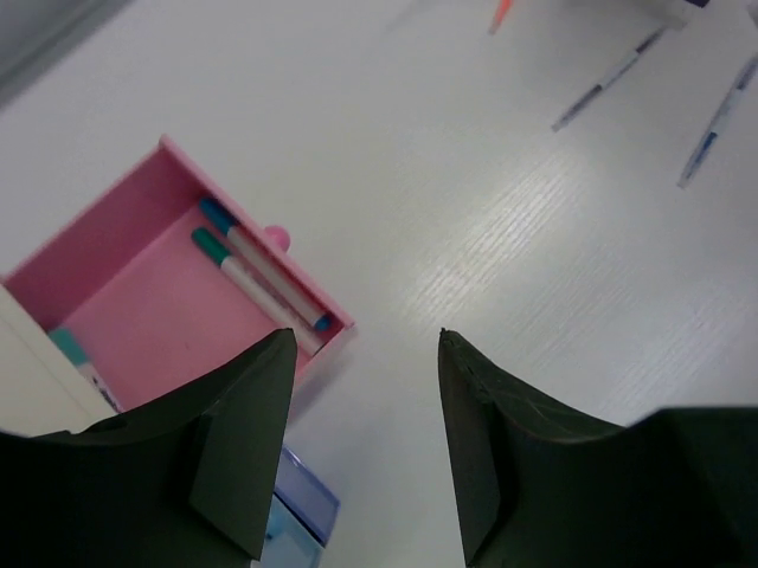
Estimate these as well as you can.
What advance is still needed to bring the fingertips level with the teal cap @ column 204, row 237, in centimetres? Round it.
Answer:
about 14 centimetres
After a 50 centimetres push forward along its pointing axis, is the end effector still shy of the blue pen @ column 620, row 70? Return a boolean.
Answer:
false
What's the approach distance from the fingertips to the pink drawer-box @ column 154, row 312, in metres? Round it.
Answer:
about 0.10 metres
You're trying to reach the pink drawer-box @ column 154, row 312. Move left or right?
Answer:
left
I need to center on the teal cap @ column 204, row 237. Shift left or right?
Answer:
left
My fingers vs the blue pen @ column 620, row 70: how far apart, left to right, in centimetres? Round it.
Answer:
right: 22 centimetres
